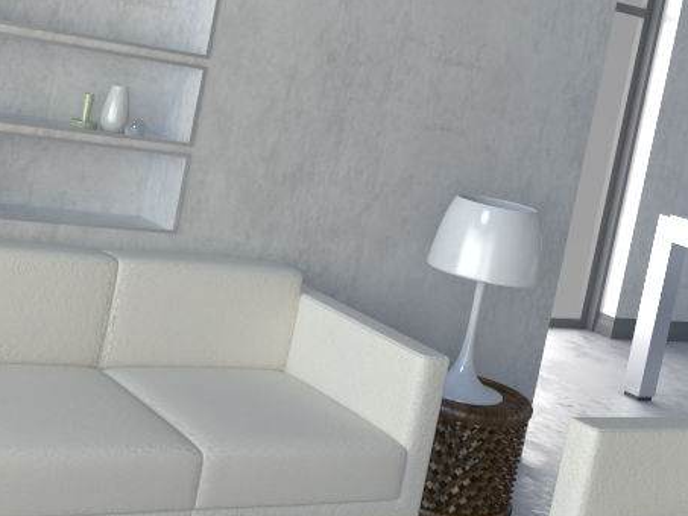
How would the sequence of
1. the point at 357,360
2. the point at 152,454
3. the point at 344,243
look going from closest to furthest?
the point at 152,454
the point at 357,360
the point at 344,243

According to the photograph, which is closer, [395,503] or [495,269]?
[395,503]

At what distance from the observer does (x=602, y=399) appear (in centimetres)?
584

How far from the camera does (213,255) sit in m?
3.92

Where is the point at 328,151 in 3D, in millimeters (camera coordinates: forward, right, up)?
(4046, -46, 323)

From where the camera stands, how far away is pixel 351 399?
3596 mm

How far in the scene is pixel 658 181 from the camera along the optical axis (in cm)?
718

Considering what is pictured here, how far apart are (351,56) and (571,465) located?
60.0 inches

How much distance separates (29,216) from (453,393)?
1321 mm

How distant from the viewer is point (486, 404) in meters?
3.99

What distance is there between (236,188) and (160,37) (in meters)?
0.49

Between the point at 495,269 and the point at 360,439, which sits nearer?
the point at 360,439

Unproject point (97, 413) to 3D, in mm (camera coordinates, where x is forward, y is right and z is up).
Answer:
(3126, -559, -351)

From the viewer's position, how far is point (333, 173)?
4074mm

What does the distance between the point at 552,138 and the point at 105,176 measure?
153cm

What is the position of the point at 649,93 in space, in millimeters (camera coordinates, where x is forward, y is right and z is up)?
(7121, 1635, 880)

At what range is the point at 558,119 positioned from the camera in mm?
4508

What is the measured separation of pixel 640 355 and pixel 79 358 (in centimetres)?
314

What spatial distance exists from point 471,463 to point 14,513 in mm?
1509

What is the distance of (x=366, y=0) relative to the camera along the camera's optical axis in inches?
157

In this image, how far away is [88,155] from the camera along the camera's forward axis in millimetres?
3868

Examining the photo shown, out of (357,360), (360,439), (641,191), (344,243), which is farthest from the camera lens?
(641,191)
